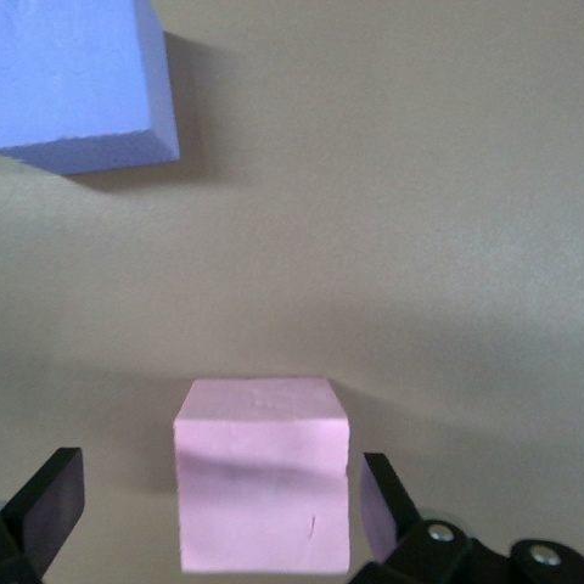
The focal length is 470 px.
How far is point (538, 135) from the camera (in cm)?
21.3
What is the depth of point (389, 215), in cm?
21.8
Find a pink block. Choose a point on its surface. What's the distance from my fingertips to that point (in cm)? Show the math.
Where the fingertips would meet: at (222, 475), depth ≈ 16.4 cm
Pink block: at (263, 472), depth ≈ 16.6 cm
Forward = object depth - fingertip depth = 16.6 - 16.4 = 0.2 cm
Right of the fingertips ≈ 1.4 cm
Down from the fingertips ≈ 0.0 cm
Distance = √(forward² + right² + down²) = √(0.2² + 1.4² + 0.0²) = 1.4 cm
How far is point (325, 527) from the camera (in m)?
0.167
